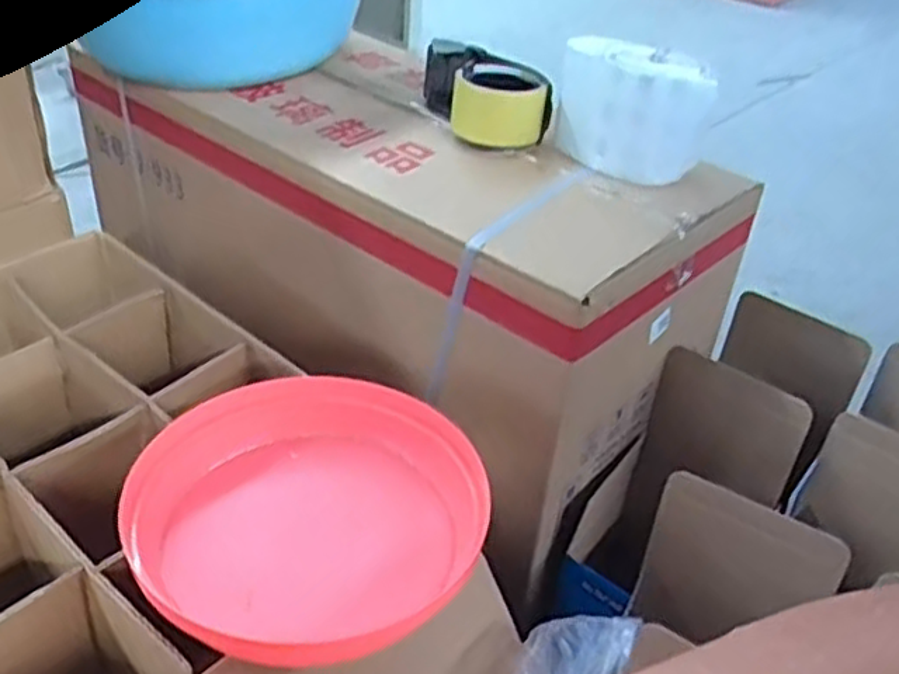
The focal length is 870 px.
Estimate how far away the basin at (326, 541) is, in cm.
57.6
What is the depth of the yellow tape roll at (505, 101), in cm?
81.9
